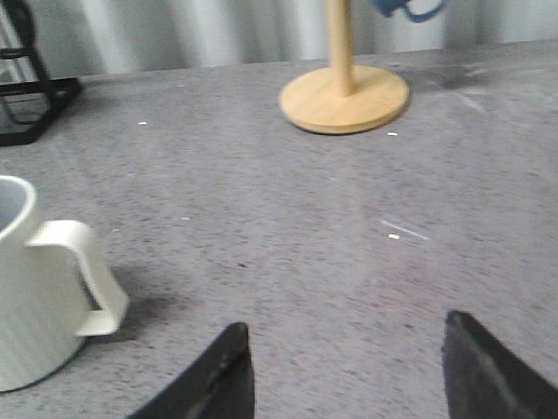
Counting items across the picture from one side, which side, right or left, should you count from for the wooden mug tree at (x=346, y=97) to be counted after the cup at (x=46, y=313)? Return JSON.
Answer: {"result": "left"}
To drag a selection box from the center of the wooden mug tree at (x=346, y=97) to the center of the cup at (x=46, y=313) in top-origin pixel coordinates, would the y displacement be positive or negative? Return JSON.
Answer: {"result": "positive"}
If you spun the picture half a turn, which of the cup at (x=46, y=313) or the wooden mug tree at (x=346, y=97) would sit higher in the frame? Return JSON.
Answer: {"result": "the cup"}
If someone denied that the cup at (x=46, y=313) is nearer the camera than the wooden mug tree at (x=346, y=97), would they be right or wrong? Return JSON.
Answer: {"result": "wrong"}
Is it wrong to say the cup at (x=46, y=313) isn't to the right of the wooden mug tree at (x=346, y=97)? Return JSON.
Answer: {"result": "no"}
